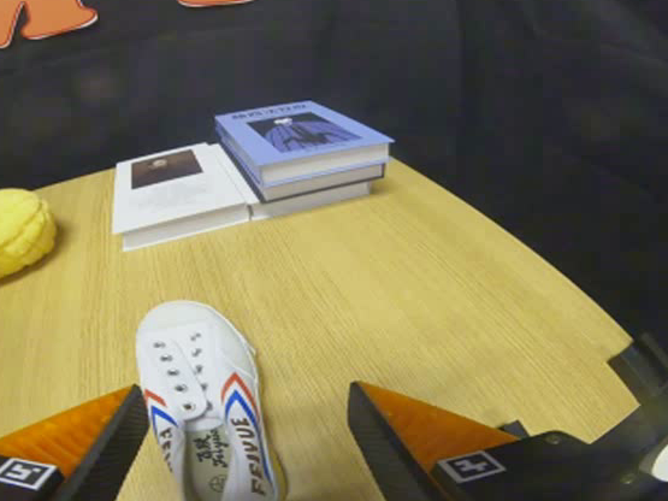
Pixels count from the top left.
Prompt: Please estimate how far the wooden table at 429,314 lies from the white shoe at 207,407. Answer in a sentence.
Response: The direct distance between the wooden table at 429,314 and the white shoe at 207,407 works out to 19.8 cm.

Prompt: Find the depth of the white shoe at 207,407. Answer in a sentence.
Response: The distance between the camera and the white shoe at 207,407 comes out to 18.9 cm.

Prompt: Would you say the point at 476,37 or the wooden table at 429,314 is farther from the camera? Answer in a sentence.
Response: Ranking the point at 476,37 and the wooden table at 429,314 by depth, the farther comes out as the point at 476,37.

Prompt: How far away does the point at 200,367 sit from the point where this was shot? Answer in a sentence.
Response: The camera depth at the point at 200,367 is 21.1 cm.

